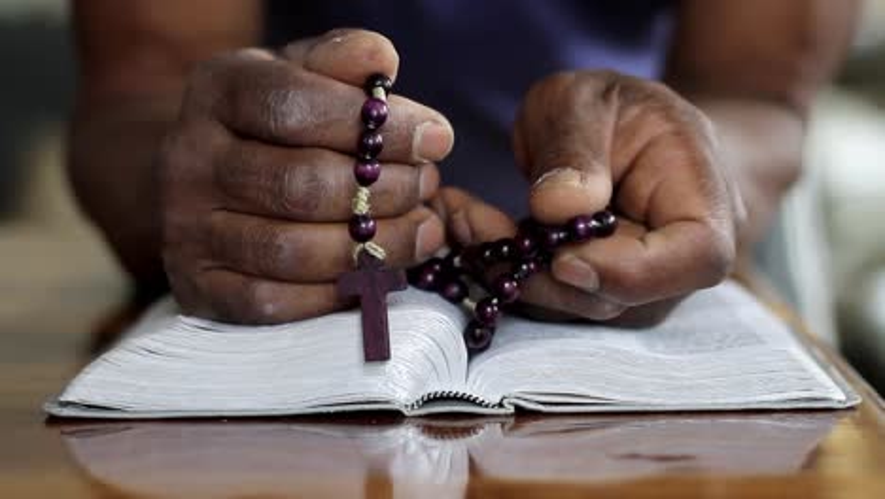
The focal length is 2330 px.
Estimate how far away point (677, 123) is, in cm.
85.8
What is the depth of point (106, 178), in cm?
101.9
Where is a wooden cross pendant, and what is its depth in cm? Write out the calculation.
Position in the image: (373, 301)
Opposite edges: (365, 252), (377, 360)
Apparent size = √((377 − 365)² + (360 − 252)²) = 109 px
Physical size ≈ 3.7 cm
Distance = focal length × physical size ÷ apparent size = 2330 × 3.7 ÷ 109 = 79.1 cm
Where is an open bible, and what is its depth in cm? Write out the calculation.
Position in the image: (443, 367)
Opposite edges: (46, 407), (834, 373)
Apparent size = √((834 − 46)² + (407 − 373)²) = 789 px
Physical size ≈ 26.8 cm
Distance = focal length × physical size ÷ apparent size = 2330 × 26.8 ÷ 789 = 79.1 cm
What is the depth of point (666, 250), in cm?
81.0
